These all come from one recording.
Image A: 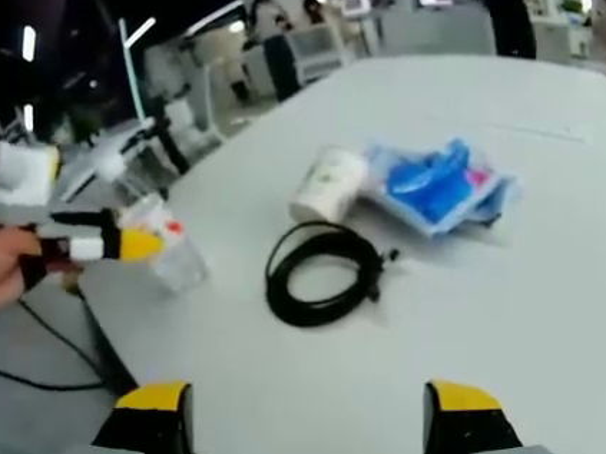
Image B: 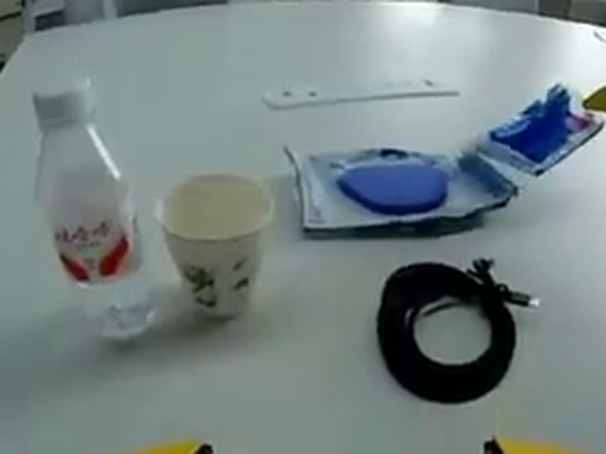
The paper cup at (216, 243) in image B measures 6.1 centimeters across.
